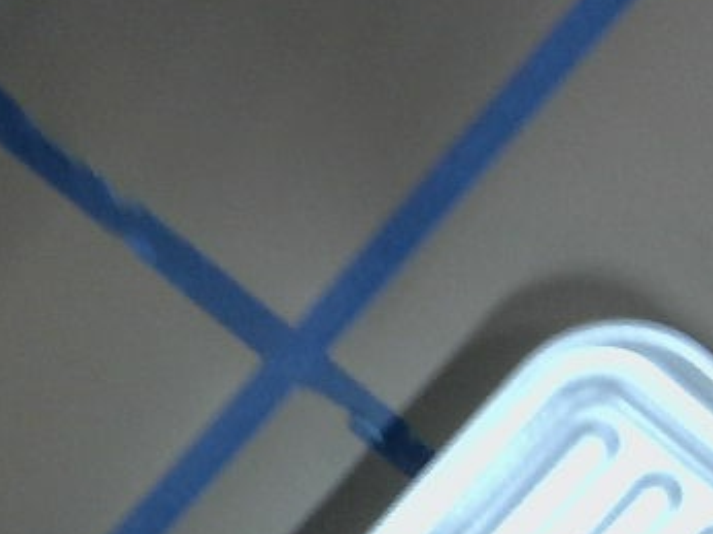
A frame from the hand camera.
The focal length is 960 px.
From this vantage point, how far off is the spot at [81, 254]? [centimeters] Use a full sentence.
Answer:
The range from the camera to the spot at [81, 254] is 21 cm.
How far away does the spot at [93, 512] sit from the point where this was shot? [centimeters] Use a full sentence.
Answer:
The z-distance from the camera to the spot at [93, 512] is 22 cm.
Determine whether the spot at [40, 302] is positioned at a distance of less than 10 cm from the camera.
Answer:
no
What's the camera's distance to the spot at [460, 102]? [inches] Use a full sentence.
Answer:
The distance from the camera to the spot at [460, 102] is 8 in.
